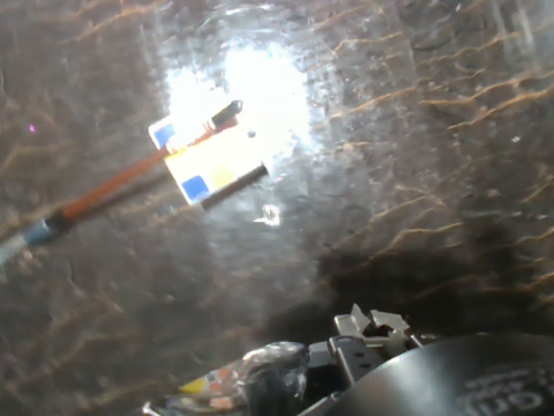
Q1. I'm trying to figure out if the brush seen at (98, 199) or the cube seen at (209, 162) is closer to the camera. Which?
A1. It looks like the cube is nearer.

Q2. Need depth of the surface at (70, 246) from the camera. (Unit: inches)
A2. I'd estimate 15.7 in.

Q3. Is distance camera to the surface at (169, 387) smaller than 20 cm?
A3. No.

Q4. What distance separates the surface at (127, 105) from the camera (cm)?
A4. About 39.2 cm.

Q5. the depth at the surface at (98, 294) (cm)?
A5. It's roughly 40.1 cm from the lens.

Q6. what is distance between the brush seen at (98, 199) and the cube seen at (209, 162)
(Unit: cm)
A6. About 11.0 cm, straight-line.

